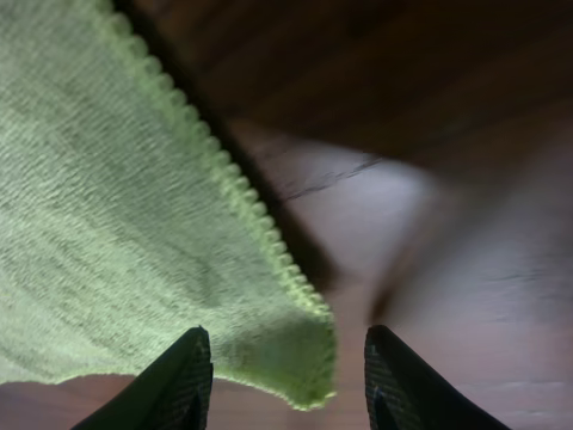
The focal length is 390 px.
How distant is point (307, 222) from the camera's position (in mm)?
75

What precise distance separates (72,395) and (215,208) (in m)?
0.206

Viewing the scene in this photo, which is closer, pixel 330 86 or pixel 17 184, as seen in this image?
pixel 330 86

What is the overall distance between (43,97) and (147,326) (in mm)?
74

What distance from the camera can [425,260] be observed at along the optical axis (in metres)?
0.076

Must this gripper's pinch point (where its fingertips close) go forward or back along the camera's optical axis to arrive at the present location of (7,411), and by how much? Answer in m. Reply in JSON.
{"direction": "forward", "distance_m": 0.204}

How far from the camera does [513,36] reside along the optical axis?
1.80 inches

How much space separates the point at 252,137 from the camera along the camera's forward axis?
0.211 ft

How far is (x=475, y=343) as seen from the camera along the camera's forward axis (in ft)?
0.299

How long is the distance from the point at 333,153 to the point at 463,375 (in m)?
0.077

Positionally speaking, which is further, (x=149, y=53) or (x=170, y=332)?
(x=170, y=332)

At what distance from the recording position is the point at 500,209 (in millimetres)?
63

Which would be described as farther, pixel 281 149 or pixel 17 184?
pixel 17 184

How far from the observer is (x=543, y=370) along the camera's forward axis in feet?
0.304

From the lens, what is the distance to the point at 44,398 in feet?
0.774

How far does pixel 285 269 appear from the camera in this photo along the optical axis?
8.2 centimetres

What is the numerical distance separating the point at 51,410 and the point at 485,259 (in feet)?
0.967

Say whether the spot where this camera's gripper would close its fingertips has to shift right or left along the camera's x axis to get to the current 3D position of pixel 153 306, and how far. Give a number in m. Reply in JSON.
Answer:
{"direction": "left", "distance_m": 0.036}

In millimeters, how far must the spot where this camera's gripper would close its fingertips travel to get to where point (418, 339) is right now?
34

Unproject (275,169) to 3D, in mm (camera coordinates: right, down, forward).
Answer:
(-2, -8, 68)

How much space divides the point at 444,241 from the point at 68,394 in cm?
23.3

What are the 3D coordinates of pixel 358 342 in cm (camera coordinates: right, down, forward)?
(1.9, 3.4, 10.3)

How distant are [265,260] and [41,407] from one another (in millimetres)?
268

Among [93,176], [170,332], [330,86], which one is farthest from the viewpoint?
[170,332]

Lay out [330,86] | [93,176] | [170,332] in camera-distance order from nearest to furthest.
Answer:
[330,86] → [93,176] → [170,332]

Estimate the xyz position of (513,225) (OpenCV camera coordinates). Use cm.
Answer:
(3.8, 0.2, 6.5)

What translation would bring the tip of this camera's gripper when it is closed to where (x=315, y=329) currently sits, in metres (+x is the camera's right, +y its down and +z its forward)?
(0.008, -0.007, -0.002)
